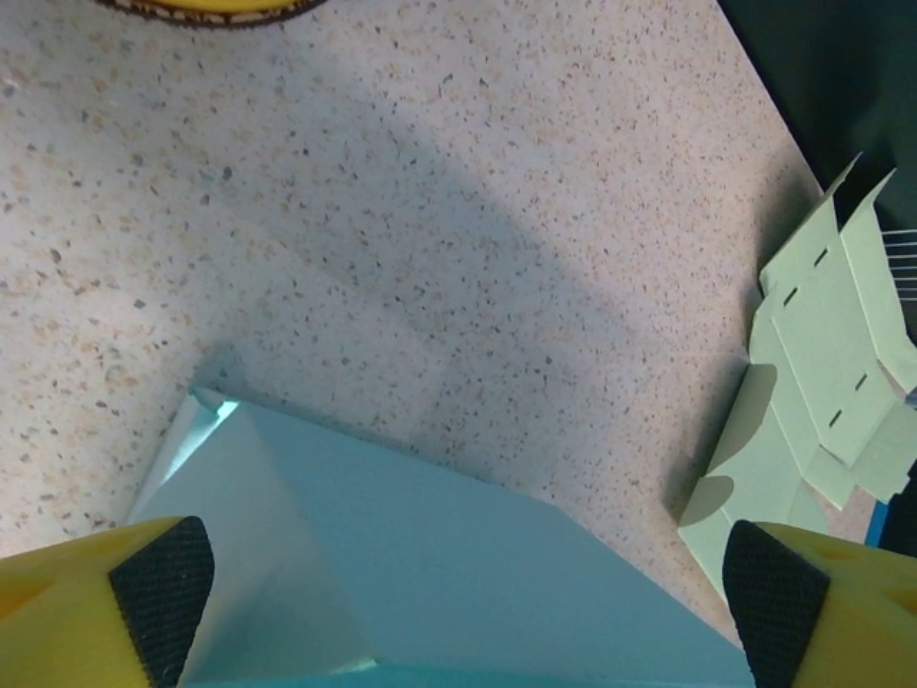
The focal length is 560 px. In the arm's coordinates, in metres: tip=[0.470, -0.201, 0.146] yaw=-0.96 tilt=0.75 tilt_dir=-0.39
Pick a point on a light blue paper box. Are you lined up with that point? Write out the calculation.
Light blue paper box: pixel (374, 566)
Spot straight below the gripper: (288, 442)
Error right in the picture ~ -0.006 m (measured parallel to the ground, though from here the point appears right of the landing spot)
Error up in the picture ~ -0.010 m
Picture right, in the arm's axes = (cos(yaw), sin(yaw)) = (cos(-0.96), sin(-0.96)) = (0.574, -0.819)
Picture up, in the arm's axes = (-sin(yaw), cos(yaw)) = (0.819, 0.574)
Move = error right * picture right + error up * picture up = -0.006 * (0.574, -0.819) + (-0.010) * (0.819, 0.574) = (-0.012, -0.001) m
Target = tip + move = (0.470, -0.201) + (-0.012, -0.001) = (0.458, -0.202) m
Distance to move = sqrt((-0.012)**2 + (-0.001)**2) = 0.012 m
Lined up (within 0.02 m)? 0.012 < 0.02, so yes
